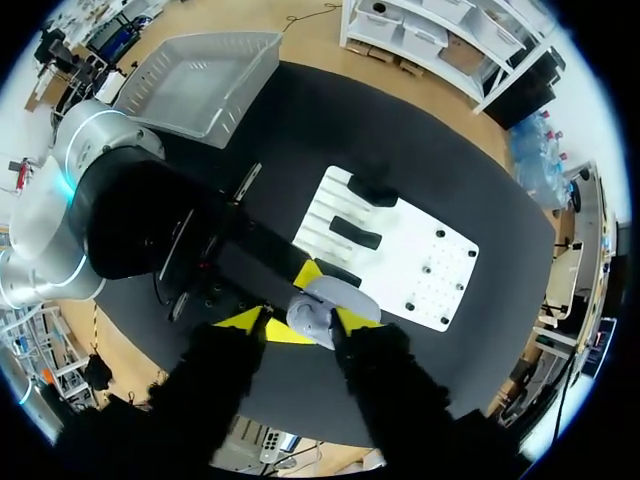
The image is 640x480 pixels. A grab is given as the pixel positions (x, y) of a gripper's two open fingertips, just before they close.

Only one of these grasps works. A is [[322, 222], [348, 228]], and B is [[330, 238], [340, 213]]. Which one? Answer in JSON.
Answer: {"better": "B", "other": "finger_hits_object"}

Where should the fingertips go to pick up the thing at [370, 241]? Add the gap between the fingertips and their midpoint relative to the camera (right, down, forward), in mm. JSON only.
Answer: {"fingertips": [[345, 247], [358, 219]], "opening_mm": 41, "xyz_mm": [60, 0, 281]}

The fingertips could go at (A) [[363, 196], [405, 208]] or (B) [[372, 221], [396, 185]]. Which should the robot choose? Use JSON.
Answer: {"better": "B", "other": "finger_hits_object"}

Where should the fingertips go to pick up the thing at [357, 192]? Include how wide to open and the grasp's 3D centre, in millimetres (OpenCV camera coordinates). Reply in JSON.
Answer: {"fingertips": [[362, 209], [375, 179]], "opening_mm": 48, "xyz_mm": [86, -54, 282]}

